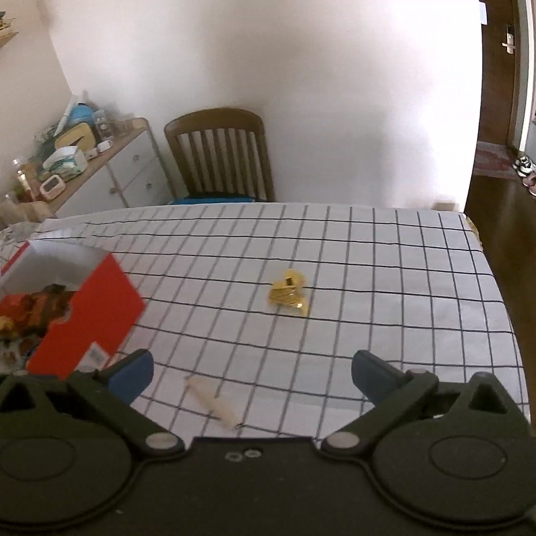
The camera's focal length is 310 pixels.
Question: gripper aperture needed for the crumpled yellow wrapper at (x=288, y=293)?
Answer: 4.1 centimetres

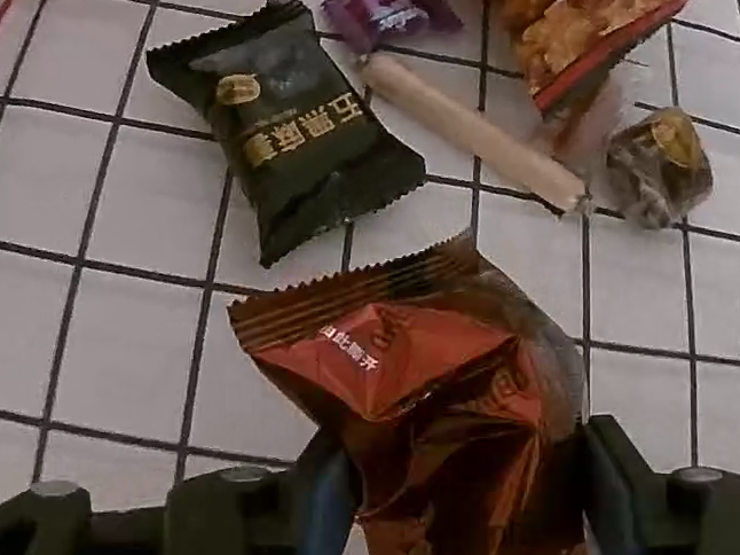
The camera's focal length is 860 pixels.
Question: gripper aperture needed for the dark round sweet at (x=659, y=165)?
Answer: 3.3 centimetres

